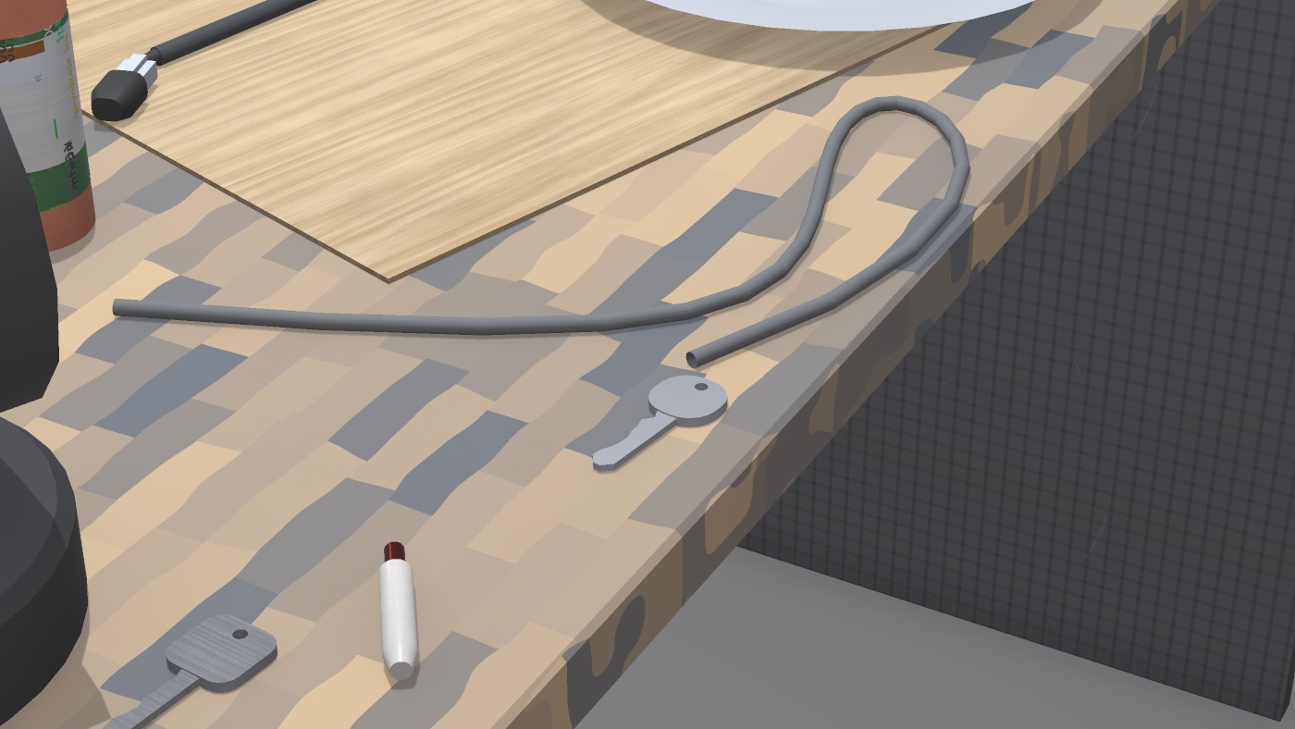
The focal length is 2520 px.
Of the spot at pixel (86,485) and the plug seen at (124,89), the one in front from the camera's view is the spot at pixel (86,485).
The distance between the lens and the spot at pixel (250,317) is 771 millimetres.
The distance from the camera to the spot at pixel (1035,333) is 1557 millimetres.
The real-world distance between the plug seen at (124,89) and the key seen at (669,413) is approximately 270 millimetres.
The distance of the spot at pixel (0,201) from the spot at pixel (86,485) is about 152 millimetres.
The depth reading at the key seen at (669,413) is 726 millimetres.
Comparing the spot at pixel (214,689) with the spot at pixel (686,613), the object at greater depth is the spot at pixel (686,613).
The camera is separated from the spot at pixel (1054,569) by 1637 millimetres.
